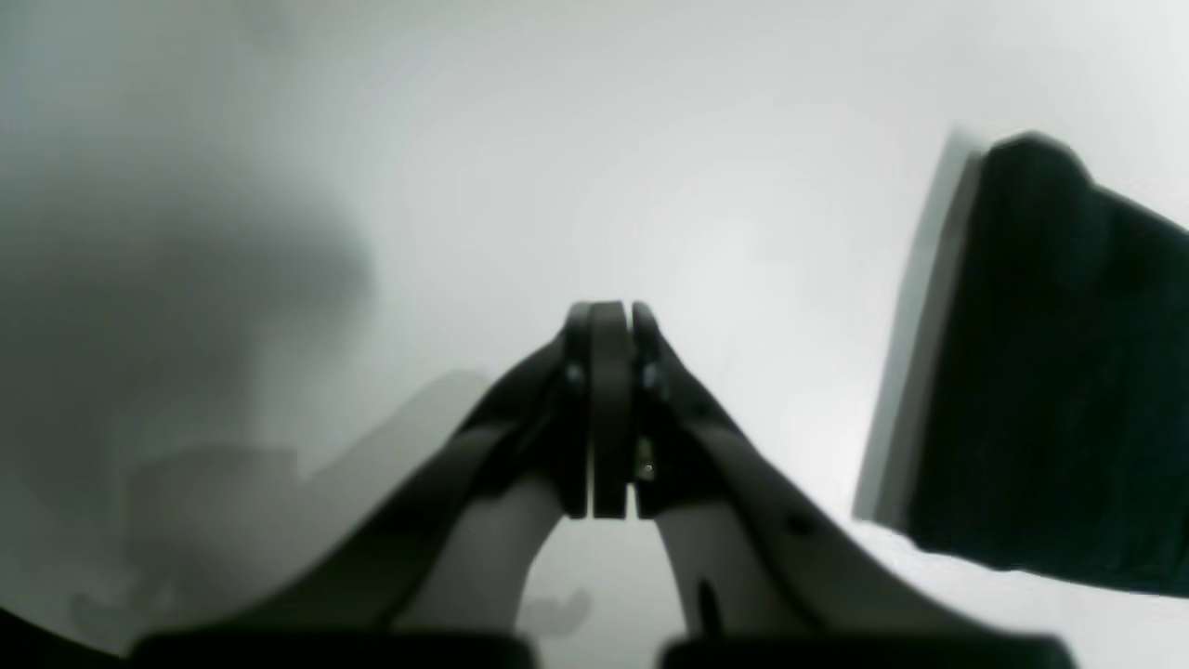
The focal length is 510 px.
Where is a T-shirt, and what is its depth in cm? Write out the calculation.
Position in the image: (1051, 371)
Edges: (1044, 573), (1109, 193)
Apparent size = √((1109 - 1044)² + (573 - 193)²) = 386 px
True size ≈ 17.3 cm
Depth = focal length × true size / apparent size = 510 × 17.3 / 386 = 22.9 cm
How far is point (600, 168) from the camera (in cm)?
19.9
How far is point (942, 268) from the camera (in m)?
0.216
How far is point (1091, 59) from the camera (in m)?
0.222
